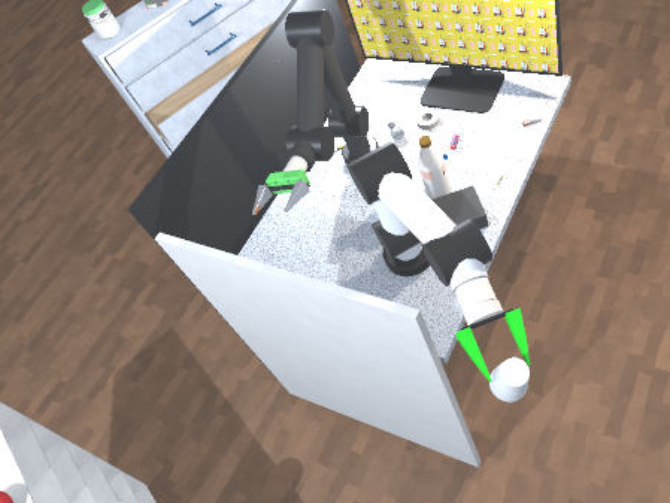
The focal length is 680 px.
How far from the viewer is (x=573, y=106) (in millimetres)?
2620

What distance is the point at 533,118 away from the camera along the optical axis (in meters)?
1.789

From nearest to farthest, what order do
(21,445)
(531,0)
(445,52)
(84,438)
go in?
(531,0)
(21,445)
(445,52)
(84,438)

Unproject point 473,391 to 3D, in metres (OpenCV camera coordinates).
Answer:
(0.433, 0.436, 2.075)

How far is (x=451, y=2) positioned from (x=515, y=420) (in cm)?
120.1

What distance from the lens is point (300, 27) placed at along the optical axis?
1.539m

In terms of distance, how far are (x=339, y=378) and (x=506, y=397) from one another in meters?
0.680

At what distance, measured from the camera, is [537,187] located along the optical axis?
244.7 cm

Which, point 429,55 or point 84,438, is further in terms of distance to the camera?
point 84,438

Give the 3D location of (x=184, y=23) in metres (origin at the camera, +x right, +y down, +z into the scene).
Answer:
(-0.563, -0.861, 2.593)

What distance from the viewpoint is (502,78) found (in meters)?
1.921

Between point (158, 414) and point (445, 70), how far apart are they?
149.6cm

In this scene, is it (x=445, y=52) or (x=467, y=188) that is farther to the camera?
(x=445, y=52)

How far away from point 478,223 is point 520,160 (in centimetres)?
24.3

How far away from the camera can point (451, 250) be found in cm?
127.6

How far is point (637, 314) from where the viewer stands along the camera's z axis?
2049 mm

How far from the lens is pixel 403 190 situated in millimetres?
1354

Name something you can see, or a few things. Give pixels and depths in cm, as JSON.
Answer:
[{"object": "monitor", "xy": [455, 12], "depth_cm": 173.0}, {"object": "cup", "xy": [511, 379], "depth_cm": 116.7}, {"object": "bottle", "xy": [433, 169], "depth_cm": 164.3}]
